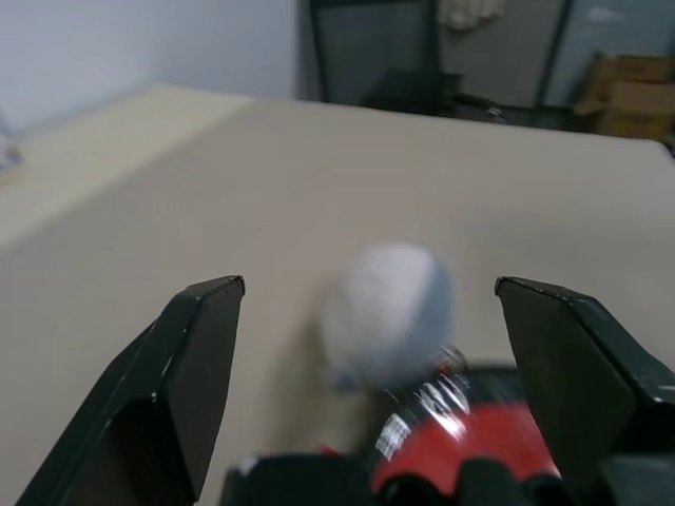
From the camera, how far is the surface at [413, 307] in centimeters? Number only. -> 22
Checking: how far is the surface at [426, 272] from my camera right now in centimeters? Number only. -> 23
How much distance lies between the surface at [413, 307] and the surface at [603, 330], point to point in centimeters? Number only. -> 15
What's the as-the-crow-flies distance from the surface at [426, 272] to the surface at [436, 323] in centimeters? Number only. -> 3
